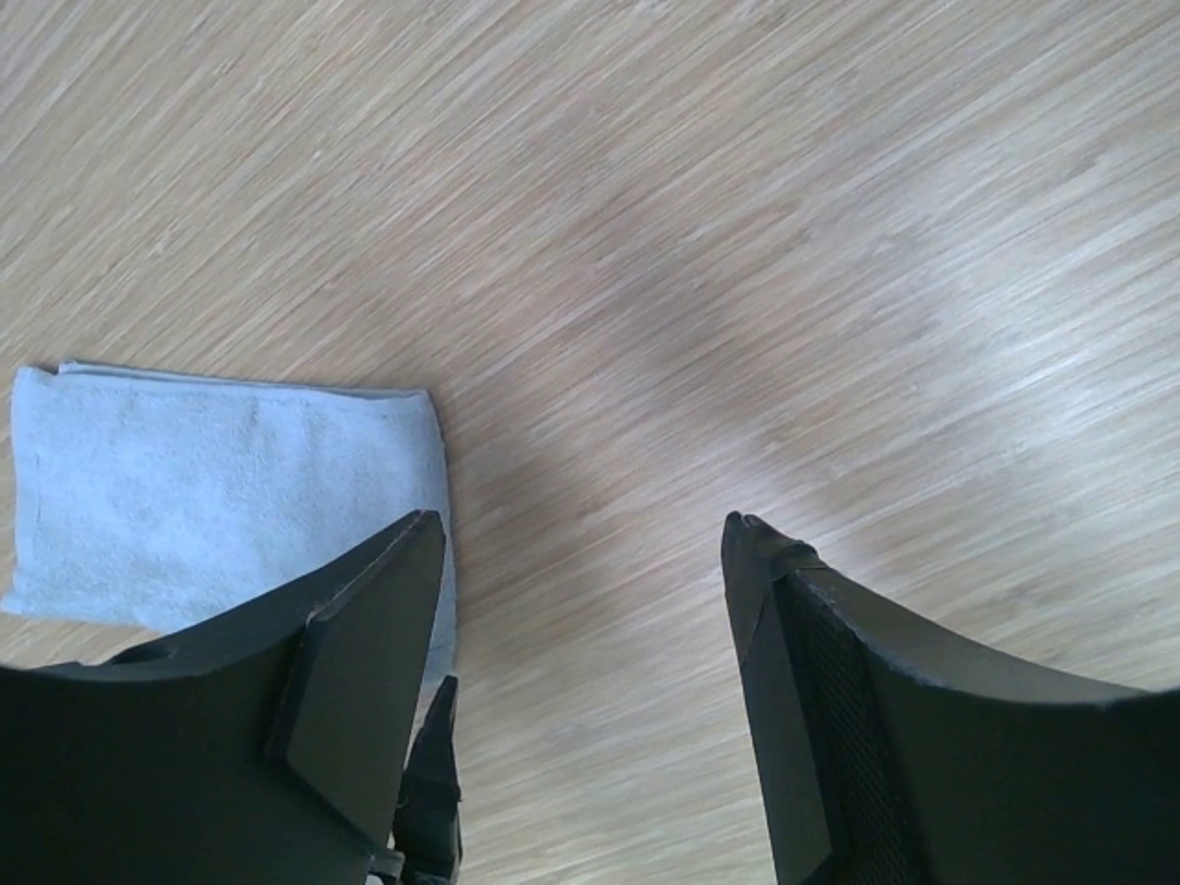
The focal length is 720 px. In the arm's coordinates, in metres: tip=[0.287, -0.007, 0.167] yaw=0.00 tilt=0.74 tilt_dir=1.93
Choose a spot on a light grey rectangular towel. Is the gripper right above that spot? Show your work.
Light grey rectangular towel: pixel (177, 496)
Where the gripper would land: (701, 420)
Gap right in the picture ≈ -0.273 m
Gap up in the picture ≈ -0.055 m
Picture right, in the arm's axes = (cos(yaw), sin(yaw)) = (cos(0.00), sin(0.00)) = (1.000, 0.000)
Picture up, in the arm's axes = (-sin(yaw), cos(yaw)) = (0.000, 1.000)
Move = gap right * picture right + gap up * picture up = -0.273 * (1.000, 0.000) + (-0.055) * (0.000, 1.000) = (-0.273, -0.055) m
Target = tip + move = (0.287, -0.007) + (-0.273, -0.055) = (0.014, -0.062) m
Length of the move = sqrt((-0.273)^2 + (-0.055)^2) = 0.278 m
Lined up (within 0.02 m)? 0.278 >= 0.02, so no
